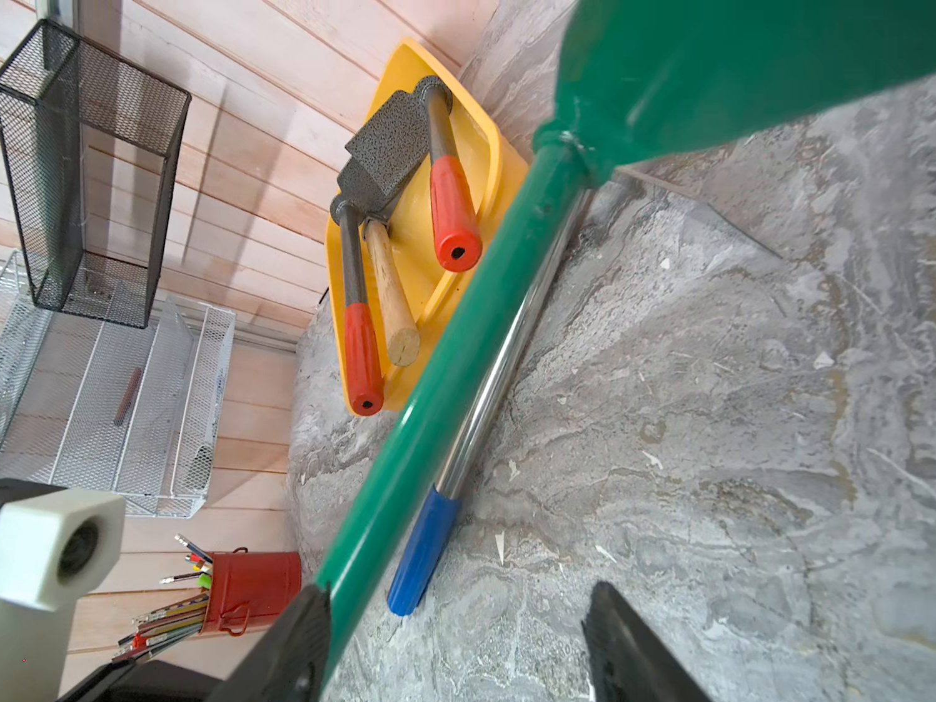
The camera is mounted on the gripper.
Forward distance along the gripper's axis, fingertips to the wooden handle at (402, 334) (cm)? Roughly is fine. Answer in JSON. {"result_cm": 19}
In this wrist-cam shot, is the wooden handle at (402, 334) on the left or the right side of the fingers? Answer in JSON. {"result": "left"}
